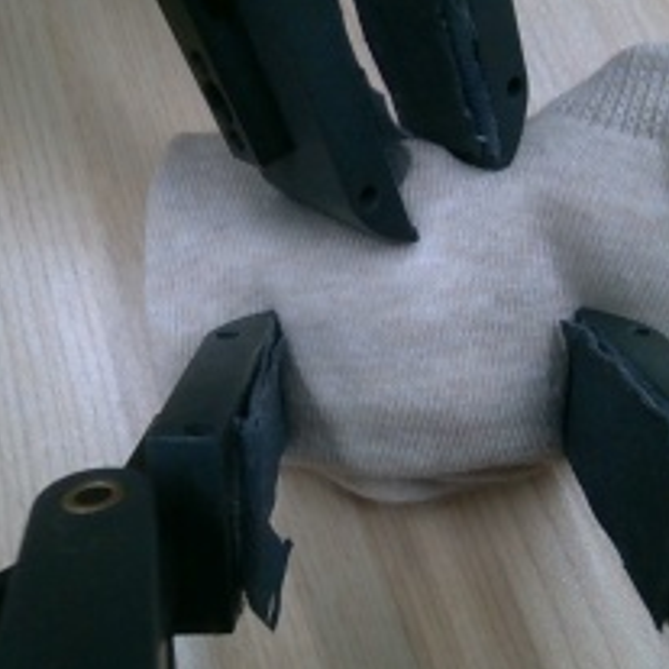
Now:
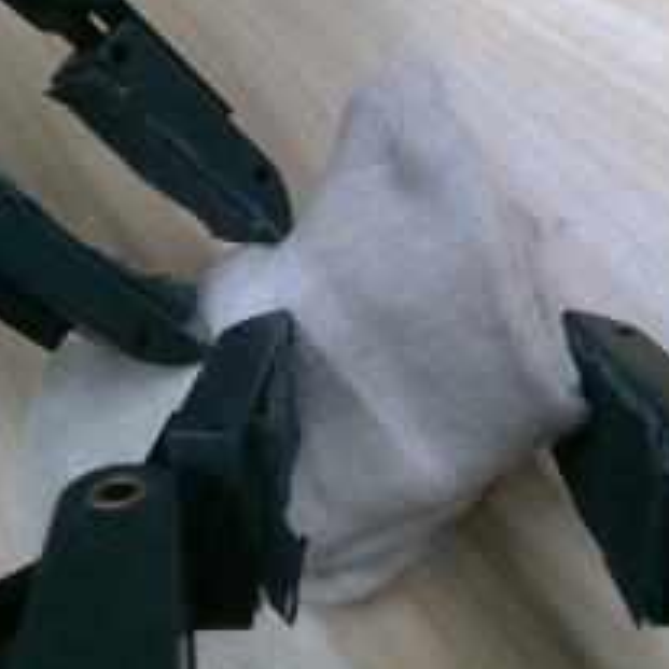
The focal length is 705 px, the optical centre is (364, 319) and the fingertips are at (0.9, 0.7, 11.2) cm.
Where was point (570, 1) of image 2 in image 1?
out of view
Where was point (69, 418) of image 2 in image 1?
[201, 255]
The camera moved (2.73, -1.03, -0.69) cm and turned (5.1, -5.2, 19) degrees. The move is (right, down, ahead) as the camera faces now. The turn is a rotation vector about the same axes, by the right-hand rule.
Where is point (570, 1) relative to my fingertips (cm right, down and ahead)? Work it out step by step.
Match in image 1: out of view, so can't triangulate
Estimated depth ≈ 15.1 cm
Right of the camera = (x - centre x) * depth / focal length = (570 - 364) * 15.1 / 705 = 4.4 cm
Down from the camera = (y - centre y) * depth / focal length = (1 - 319) * 15.1 / 705 = -6.8 cm
Offset = (right, down, depth) - fingertips = (4.4, -6.8, 15.1) - (0.9, 0.7, 11.2) = (3.5, -7.5, 3.9) cm
Between the fingers? no
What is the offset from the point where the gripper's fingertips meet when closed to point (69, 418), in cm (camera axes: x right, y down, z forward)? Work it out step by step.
Match in image 1: (201, 255)
Lens distortion: small
Corrected for the turn = (201, 255) rotated by (-5.1, 5.2, -19) degrees = (265, 362)
Parallax in x = 265 - 69 = 196 px
Pixels from centre = 265 - 364 = -99 px
Depth = (focal length * move right - pixels from centre * move ahead) / parallax = (705 * 2.73 - (-99) * (-0.69)) / 196 = (1924.65 - 68.31) / 196 = 1856.34 / 196 = 9.5 cm
Right of the camera = (x - centre x) * depth / focal length = (69 - 364) * 9.5 / 705 = -4.0 cm
Down from the camera = (y - centre y) * depth / focal length = (418 - 319) * 9.5 / 705 = 1.3 cm
Offset = (right, down, depth) - fingertips = (-4.0, 1.3, 9.5) - (0.9, 0.7, 11.2) = (-4.9, 0.6, -1.7) cm
Between the fingers? maybe
